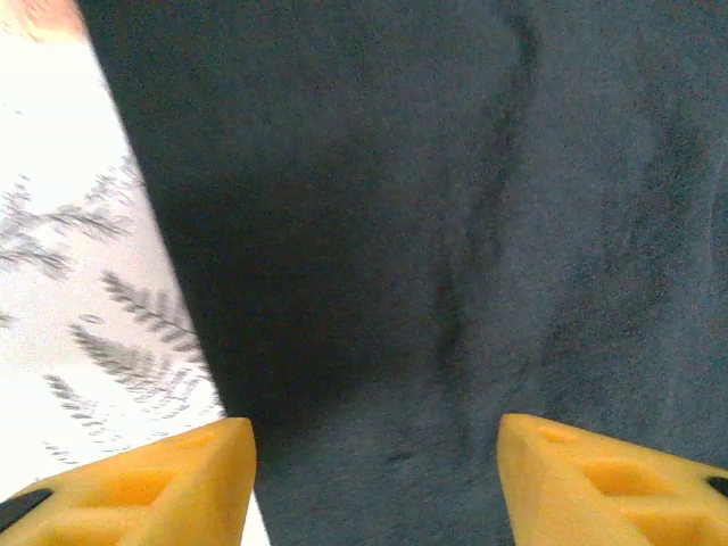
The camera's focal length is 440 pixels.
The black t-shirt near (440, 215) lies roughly 0.085 m from the fingertips.
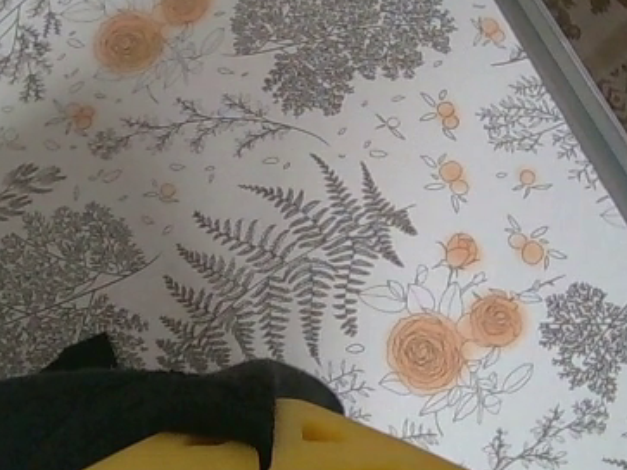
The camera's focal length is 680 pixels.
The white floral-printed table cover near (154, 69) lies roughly 0.316 m from the fingertips.
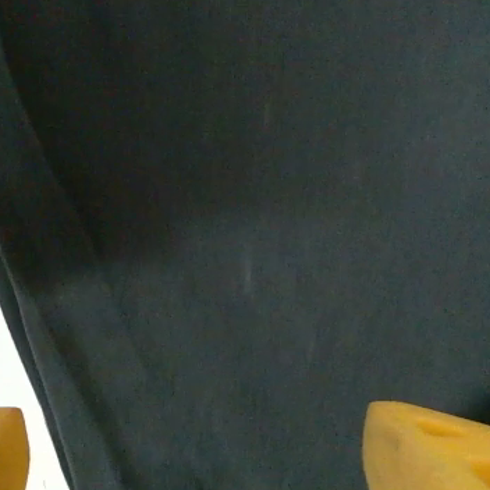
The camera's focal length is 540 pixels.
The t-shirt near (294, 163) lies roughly 0.123 m from the fingertips.
